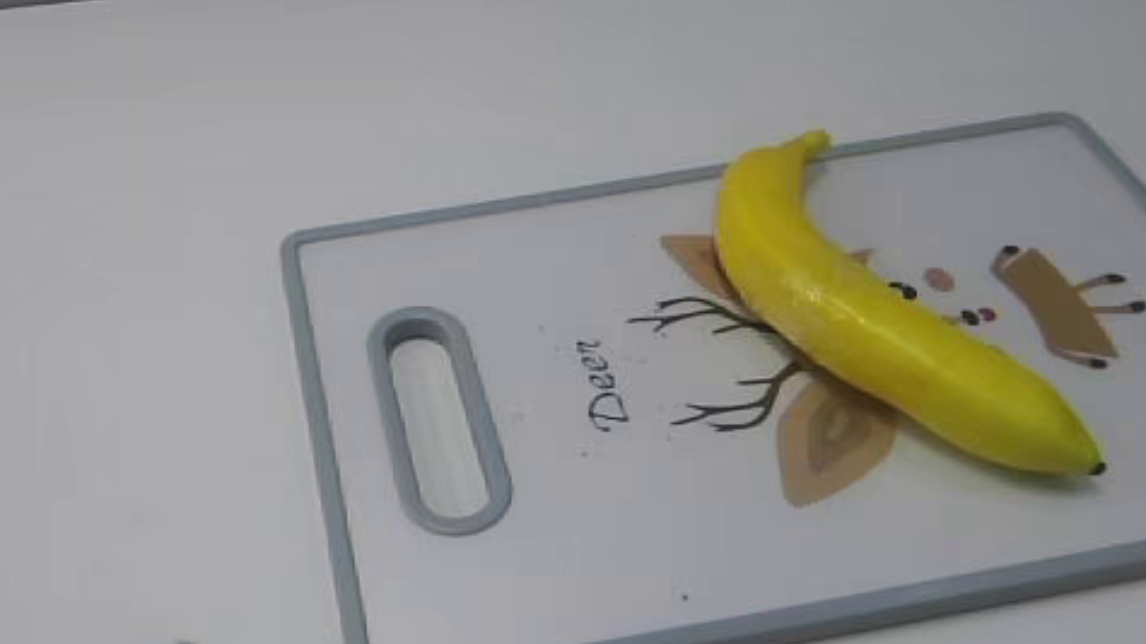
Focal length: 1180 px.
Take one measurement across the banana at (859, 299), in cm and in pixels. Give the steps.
Physical span ≈ 16.1 cm
Endpoints: (736, 162), (1010, 467)
Apparent span = sqrt((1010 - 736)^2 + (467 - 162)^2) = 410 px
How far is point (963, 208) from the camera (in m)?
0.51
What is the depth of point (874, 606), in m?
0.39
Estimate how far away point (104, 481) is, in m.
0.44
